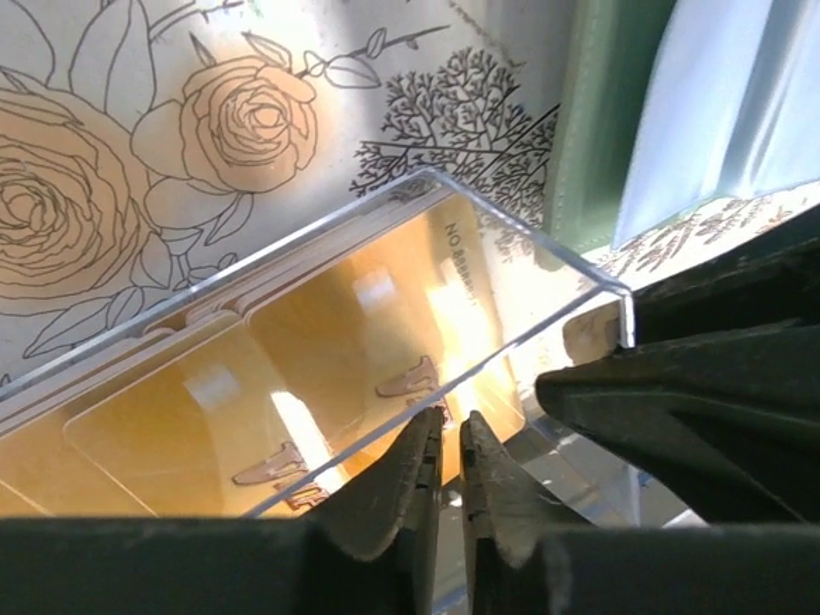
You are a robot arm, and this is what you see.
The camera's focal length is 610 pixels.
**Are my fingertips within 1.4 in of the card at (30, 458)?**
No

